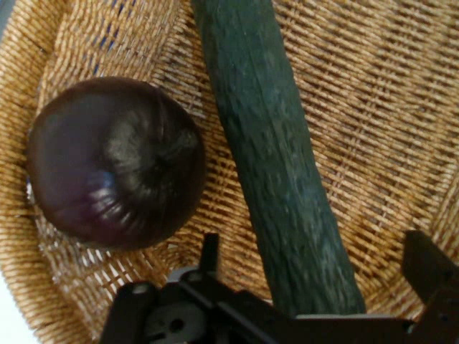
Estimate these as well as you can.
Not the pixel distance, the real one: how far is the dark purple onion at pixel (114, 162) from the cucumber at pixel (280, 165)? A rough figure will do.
Approx. 3 inches
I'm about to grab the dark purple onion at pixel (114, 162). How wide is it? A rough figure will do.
Approx. 3 inches
